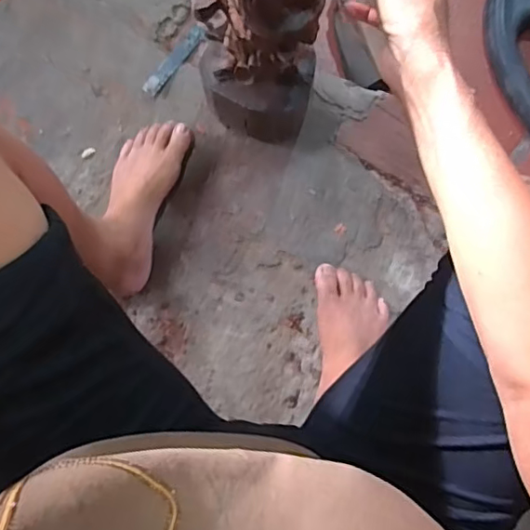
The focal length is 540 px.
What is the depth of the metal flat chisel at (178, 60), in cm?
72.1
